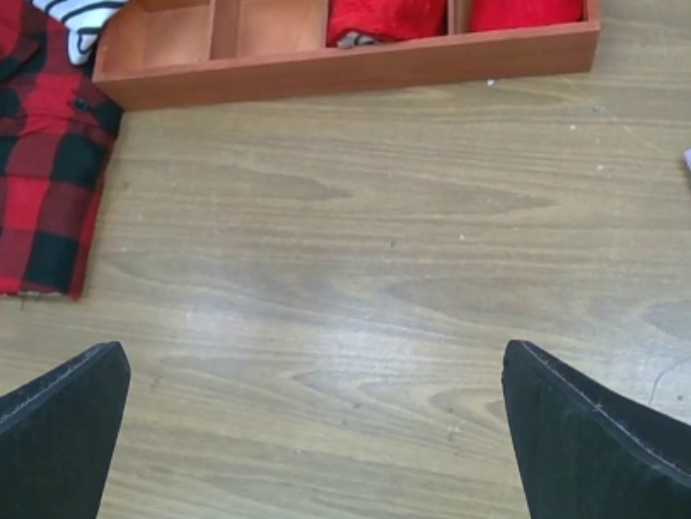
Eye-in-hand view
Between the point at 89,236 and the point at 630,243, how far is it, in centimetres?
37.9 cm or so.
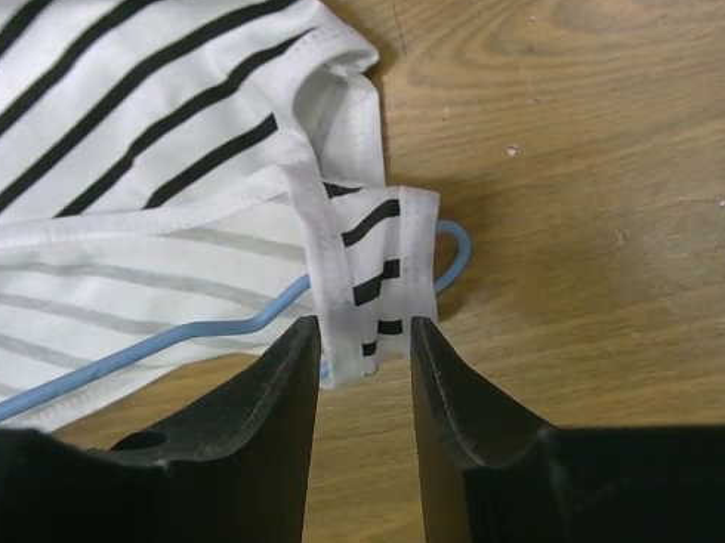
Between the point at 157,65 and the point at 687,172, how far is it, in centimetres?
17.2 cm or so.
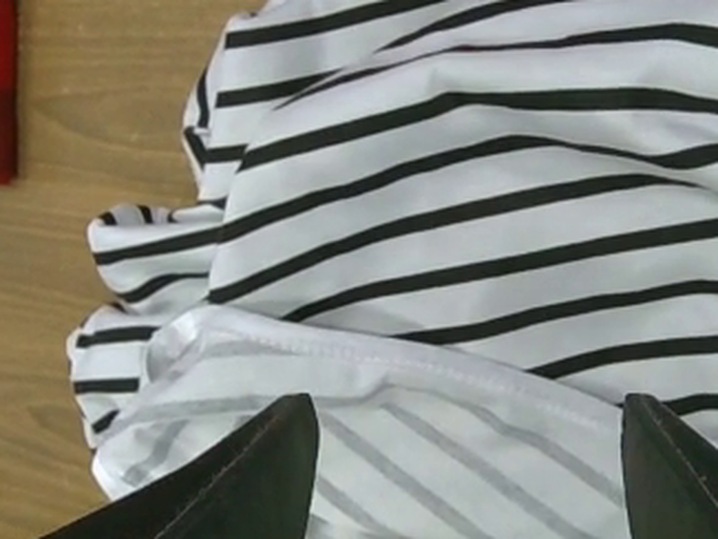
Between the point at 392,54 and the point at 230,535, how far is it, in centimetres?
18.3 cm or so.
